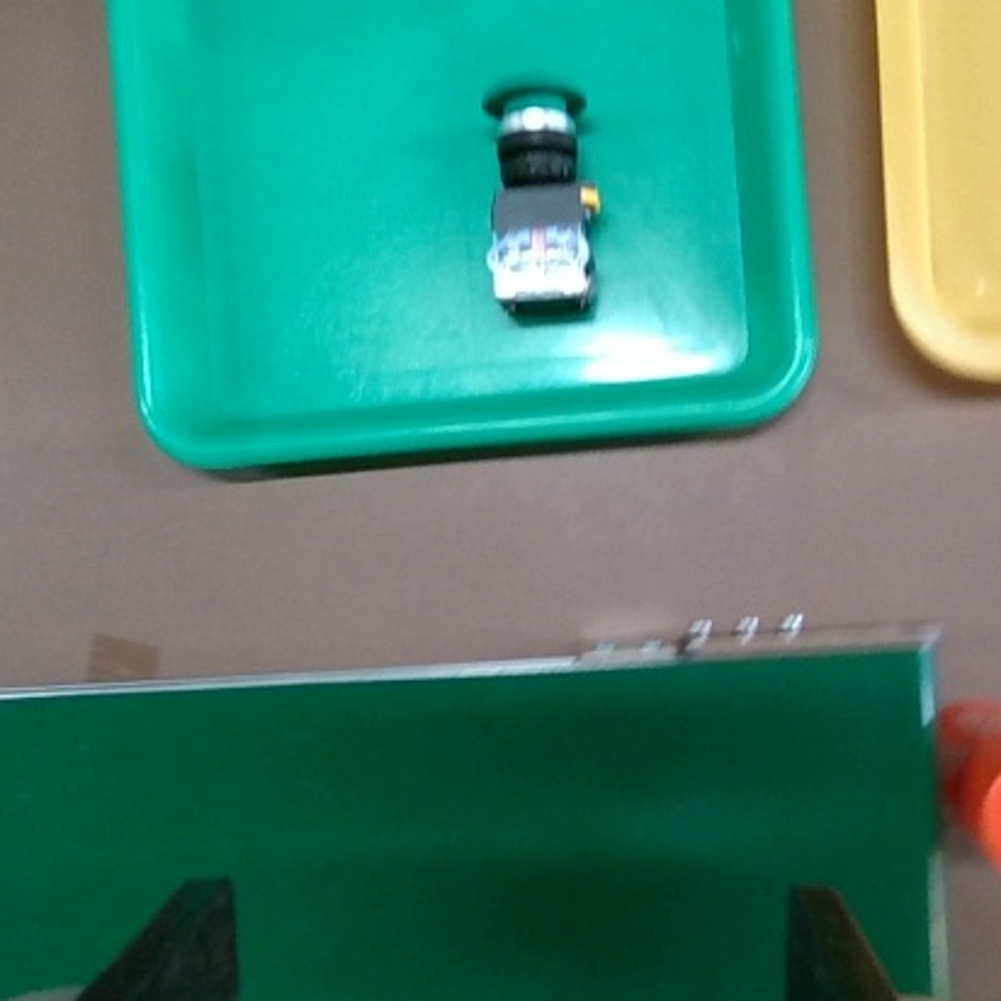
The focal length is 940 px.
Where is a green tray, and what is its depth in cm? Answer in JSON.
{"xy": [309, 137], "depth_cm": 37.0}
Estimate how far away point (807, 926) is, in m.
0.13
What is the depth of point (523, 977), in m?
0.30
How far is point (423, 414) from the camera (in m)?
0.36
